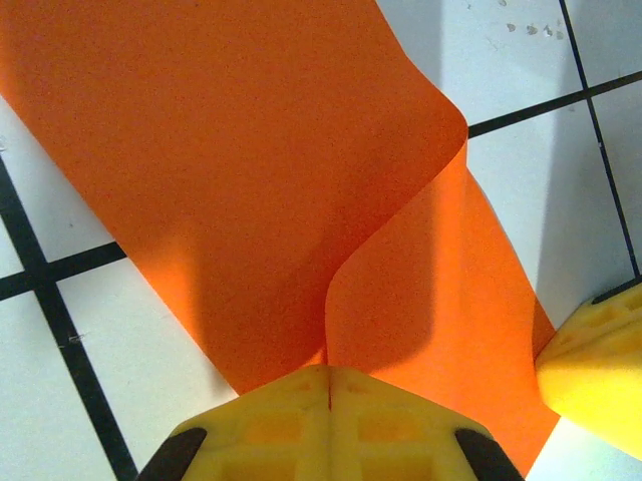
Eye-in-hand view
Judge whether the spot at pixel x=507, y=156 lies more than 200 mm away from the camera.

No

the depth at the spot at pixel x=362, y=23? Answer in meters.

Maybe 0.115 m.

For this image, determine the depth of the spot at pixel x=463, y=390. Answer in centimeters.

Maybe 12.4 cm.

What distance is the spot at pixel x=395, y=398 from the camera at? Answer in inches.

It's about 2.9 in away.

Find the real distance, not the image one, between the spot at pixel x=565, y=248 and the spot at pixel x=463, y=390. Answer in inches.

Roughly 2.8 in in a straight line.

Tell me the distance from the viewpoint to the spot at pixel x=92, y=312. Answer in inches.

The spot at pixel x=92, y=312 sits about 3.2 in away.

